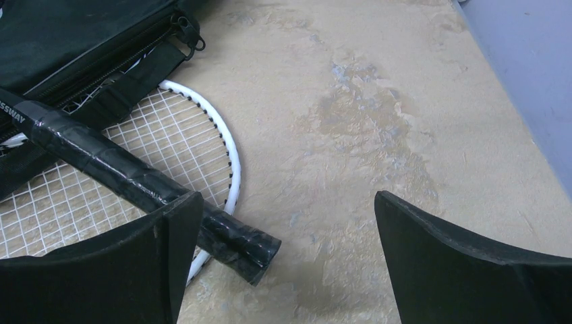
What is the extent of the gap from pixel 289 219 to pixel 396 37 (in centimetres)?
21.9

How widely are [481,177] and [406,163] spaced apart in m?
0.063

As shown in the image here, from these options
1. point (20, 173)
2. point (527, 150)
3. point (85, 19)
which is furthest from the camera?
point (527, 150)

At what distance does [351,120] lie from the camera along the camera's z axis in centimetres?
24.5

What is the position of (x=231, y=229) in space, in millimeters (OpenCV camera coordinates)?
(-34, 36, 166)

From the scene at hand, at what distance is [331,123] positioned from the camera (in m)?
0.241

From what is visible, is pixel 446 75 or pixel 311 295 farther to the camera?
pixel 446 75

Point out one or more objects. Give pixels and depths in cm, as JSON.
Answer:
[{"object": "black racket handle", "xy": [101, 158], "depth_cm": 16.6}, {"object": "white-framed racket", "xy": [234, 162], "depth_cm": 20.8}]

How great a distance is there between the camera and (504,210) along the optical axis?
222mm

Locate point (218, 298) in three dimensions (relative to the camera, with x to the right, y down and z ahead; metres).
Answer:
(-0.045, 0.080, 0.178)

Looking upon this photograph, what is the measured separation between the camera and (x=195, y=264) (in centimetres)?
17.9

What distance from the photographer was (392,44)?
290mm

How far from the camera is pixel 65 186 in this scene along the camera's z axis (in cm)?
19.3

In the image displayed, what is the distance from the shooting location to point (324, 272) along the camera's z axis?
7.49 inches

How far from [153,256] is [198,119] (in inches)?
5.80

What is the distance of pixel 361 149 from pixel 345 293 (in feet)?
0.353

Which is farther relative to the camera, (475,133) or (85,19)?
(475,133)

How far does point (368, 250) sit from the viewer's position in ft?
0.654
